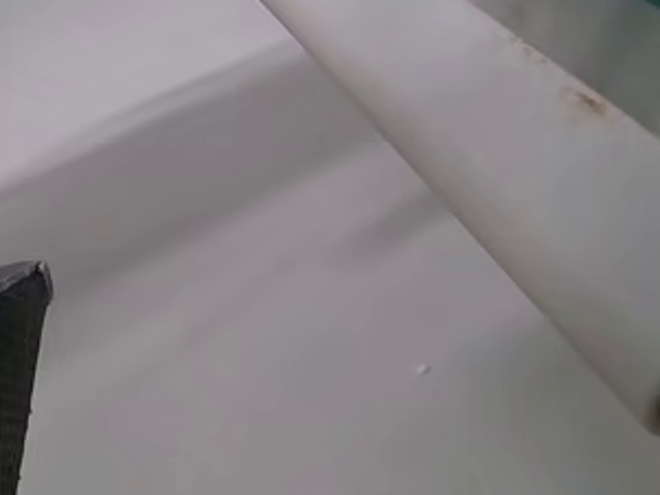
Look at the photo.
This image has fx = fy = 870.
Q1. Depth to the surface at [152, 108], please. Report lengths in centimeters.
A1. 35.6

Q2. I need to know which of the surface at [417, 36] and the surface at [207, 246] is farther from the camera.
A2. surface at [207, 246]

Q3. How far is the surface at [658, 355] from where the picture was taken? Report lengths in centimeters.
A3. 8.5

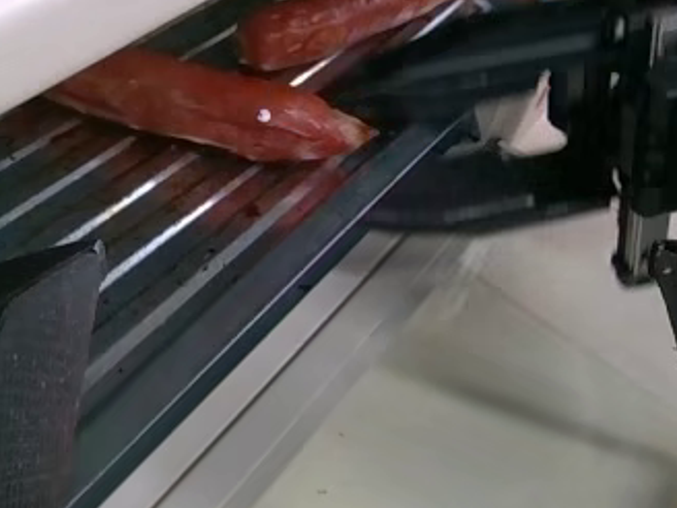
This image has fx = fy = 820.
Q4. Depth to the surface at [153, 409], please. Report lengths in centimeters.
A4. 14.9

Q5. I need to know which of the surface at [116, 191] and the surface at [42, 471] is farther from the camera.
A5. surface at [116, 191]

Q6. How far is the surface at [393, 85] from where the picture was taken? Report lengths in centimeters.
A6. 19.6

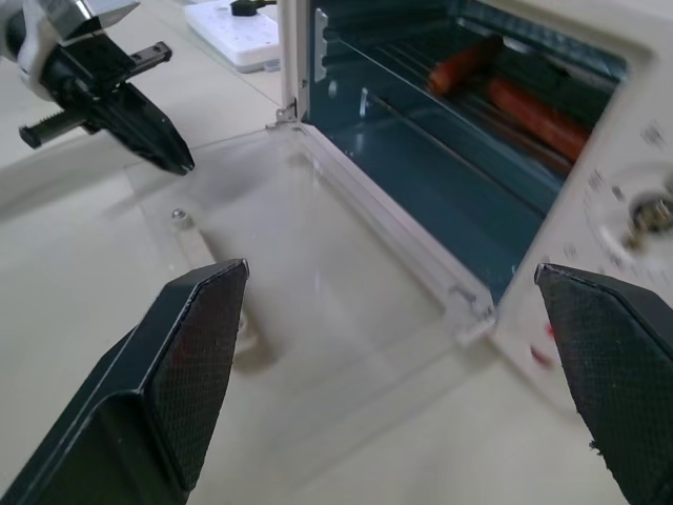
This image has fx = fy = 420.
Q7. Depth to the surface at [629, 241], please. Report lengths in centimeters.
A7. 15.4

Q8. I need to know which of the surface at [580, 306] and the surface at [516, 352] is farther from the camera.
A8. surface at [516, 352]

Q9. How far is the surface at [342, 179] from where the picture was taken? Report lengths in centimeters.
A9. 35.1

